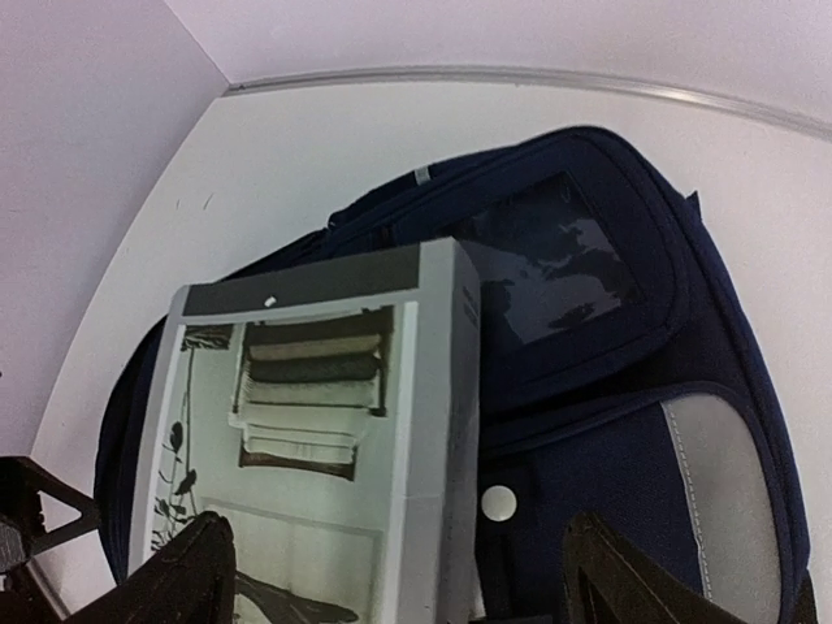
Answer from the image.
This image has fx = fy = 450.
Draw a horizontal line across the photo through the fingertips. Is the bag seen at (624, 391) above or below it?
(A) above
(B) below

A

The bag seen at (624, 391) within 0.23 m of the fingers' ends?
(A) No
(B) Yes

B

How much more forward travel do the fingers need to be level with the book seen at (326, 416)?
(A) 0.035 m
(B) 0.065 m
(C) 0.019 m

B

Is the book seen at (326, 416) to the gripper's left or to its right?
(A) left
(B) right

A

